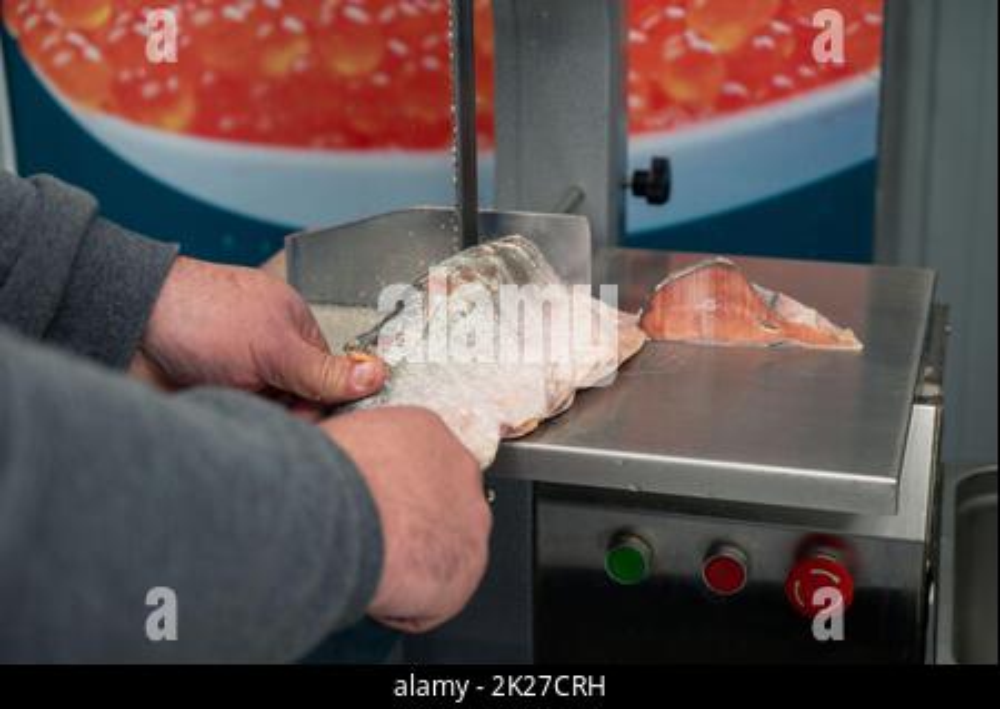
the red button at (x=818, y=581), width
approximately 4 centimetres
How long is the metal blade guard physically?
approximately 20 centimetres
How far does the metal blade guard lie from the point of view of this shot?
approximately 135 centimetres
